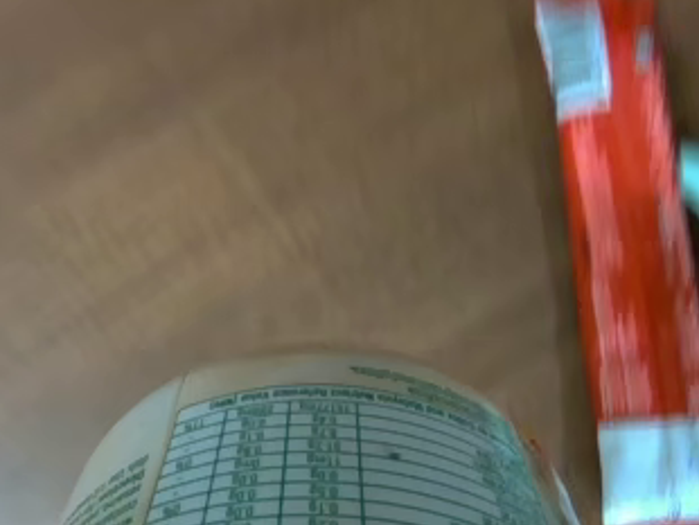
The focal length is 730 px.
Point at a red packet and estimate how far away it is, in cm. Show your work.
Location: (664, 438)
Edge pixels: (575, 277), (691, 261)
Size in the image = sqrt((691 - 575)^2 + (277 - 261)^2) = 117 px
Real size: about 2.7 cm
Depth = focal length * real size / size in the image = 730 * 2.7 / 117 = 16.8 cm
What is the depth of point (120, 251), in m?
0.218
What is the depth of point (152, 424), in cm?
8.8
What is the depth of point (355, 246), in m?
0.210
